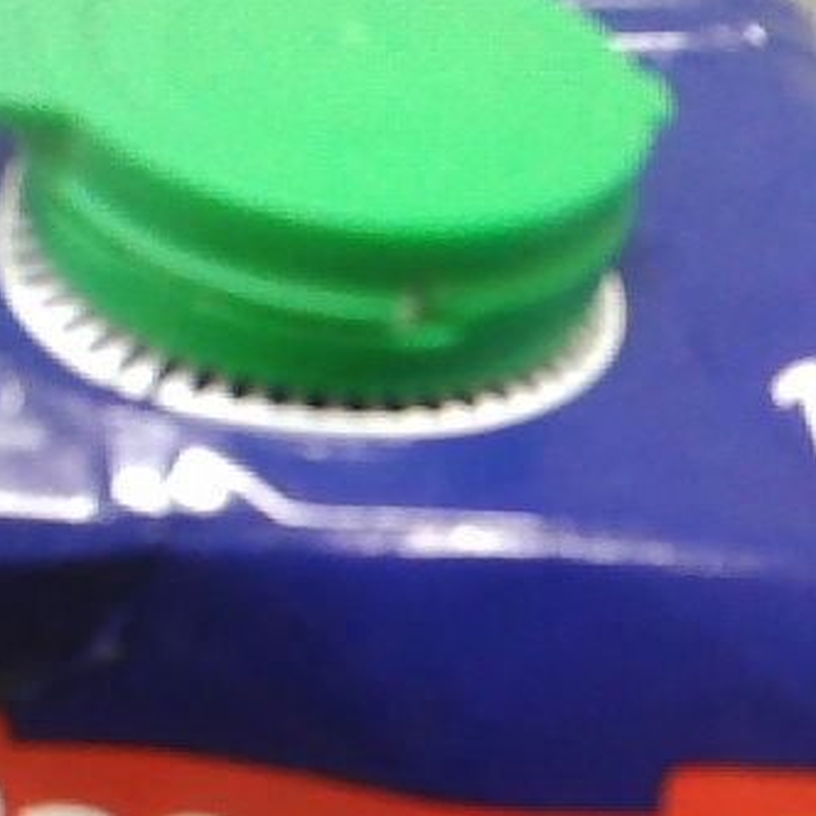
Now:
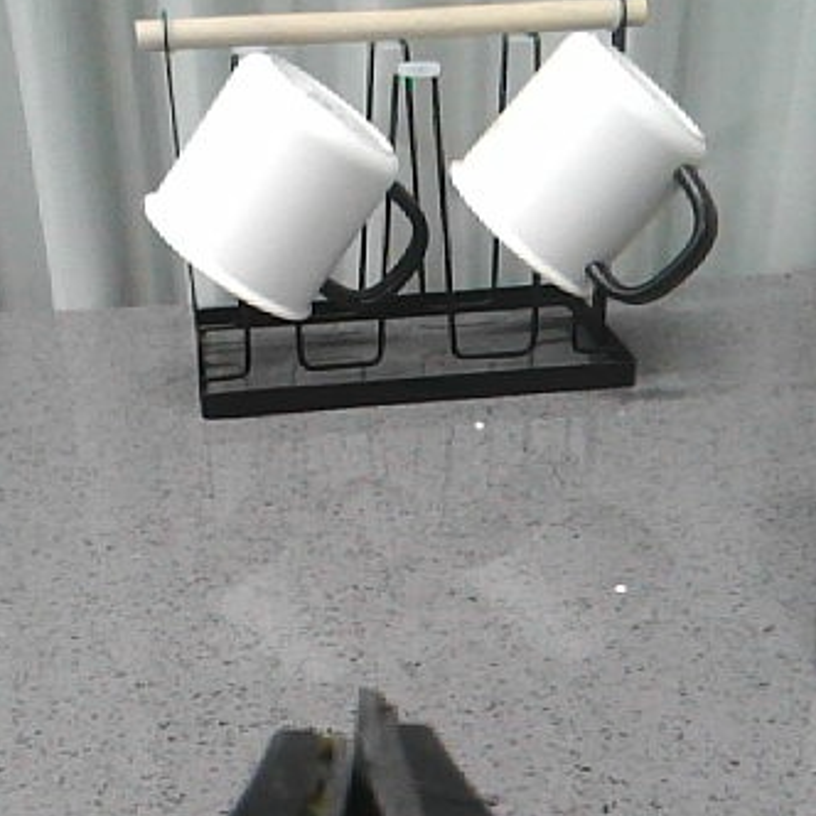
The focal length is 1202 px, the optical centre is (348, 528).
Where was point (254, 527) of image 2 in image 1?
out of view
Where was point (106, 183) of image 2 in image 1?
out of view
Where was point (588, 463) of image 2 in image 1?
out of view
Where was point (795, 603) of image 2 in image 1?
out of view
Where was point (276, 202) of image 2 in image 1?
out of view
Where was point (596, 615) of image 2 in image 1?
out of view
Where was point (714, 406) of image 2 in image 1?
hidden
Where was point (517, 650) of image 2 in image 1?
out of view
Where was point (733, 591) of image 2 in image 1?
out of view
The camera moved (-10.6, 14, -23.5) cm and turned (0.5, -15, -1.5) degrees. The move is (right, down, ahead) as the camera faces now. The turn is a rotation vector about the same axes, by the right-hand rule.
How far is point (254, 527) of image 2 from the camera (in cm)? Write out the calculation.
In image 1: out of view, so can't triangulate
Depth by eye: about 51.0 cm
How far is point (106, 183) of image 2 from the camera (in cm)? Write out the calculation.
In image 1: out of view, so can't triangulate
Depth by eye: about 73.6 cm
